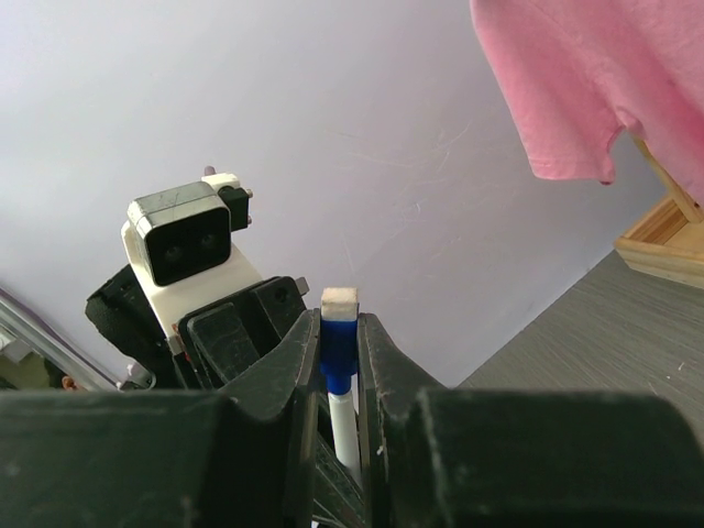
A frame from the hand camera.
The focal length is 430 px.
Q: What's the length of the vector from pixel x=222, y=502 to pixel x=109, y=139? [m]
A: About 0.717 metres.
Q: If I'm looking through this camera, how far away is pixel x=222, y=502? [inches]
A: About 1.7 inches.
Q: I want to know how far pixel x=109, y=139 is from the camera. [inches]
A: About 25.1 inches.
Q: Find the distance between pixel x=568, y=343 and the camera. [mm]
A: About 603 millimetres.
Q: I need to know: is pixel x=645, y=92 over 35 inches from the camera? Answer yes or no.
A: No.
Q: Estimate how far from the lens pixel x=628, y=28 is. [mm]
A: About 360 millimetres.
